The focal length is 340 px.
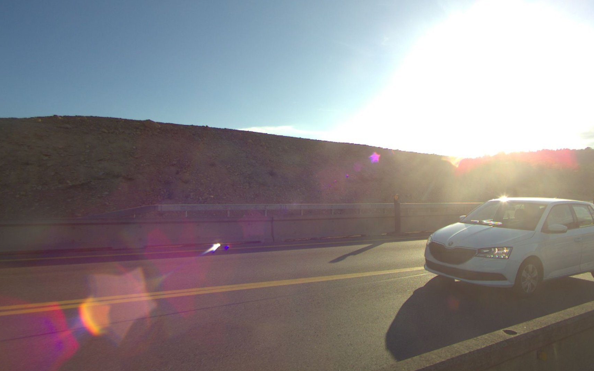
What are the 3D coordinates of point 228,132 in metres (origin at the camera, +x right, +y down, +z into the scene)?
(-4.17, -3.09, 20.88)

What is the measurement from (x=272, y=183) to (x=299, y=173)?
2.37m

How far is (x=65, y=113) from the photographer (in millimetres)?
18068

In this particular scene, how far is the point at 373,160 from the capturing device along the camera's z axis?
971 inches

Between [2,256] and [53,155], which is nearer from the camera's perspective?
[2,256]

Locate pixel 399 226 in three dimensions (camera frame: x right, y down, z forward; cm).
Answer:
(405, 156, 1324)

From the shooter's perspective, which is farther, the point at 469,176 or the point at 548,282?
the point at 469,176

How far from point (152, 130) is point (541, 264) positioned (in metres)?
17.9

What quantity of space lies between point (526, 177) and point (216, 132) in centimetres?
3156

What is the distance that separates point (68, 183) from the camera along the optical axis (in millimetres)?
13263

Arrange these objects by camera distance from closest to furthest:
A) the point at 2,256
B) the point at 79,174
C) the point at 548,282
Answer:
1. the point at 548,282
2. the point at 2,256
3. the point at 79,174

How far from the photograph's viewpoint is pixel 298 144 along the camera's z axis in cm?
2289

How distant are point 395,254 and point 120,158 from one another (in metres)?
12.8

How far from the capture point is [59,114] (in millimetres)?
17957

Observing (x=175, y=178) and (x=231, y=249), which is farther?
(x=175, y=178)

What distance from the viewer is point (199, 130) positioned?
66.2 feet

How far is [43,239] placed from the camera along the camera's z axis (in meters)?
8.41

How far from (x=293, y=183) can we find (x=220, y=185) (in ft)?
12.8

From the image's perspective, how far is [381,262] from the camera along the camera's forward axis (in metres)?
7.19

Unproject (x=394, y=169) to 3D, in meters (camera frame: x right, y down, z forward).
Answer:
(7.07, -1.11, 24.49)

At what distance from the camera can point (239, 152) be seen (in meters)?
18.9

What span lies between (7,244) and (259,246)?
5.84 metres

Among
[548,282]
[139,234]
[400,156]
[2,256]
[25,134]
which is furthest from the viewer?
[400,156]
